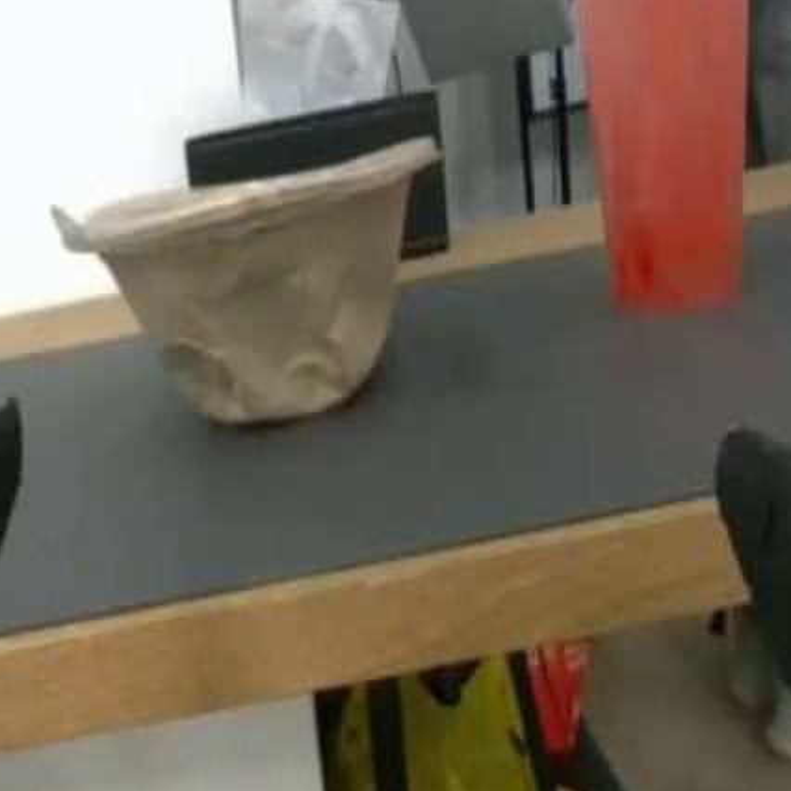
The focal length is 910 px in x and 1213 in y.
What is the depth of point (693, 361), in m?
0.33
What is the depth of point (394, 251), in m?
0.34
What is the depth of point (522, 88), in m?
2.72
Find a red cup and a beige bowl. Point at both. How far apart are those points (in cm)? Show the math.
Red cup: at (660, 30), depth: about 37.0 cm
Beige bowl: at (264, 281), depth: about 30.7 cm
Difference across the image: about 18.3 cm
Depth difference = 37.0 - 30.7 = 6.3 cm
Total distance = sqrt(difference across the image^2 + depth difference^2) = sqrt(18.3^2 + 6.3^2) = 19.4 cm
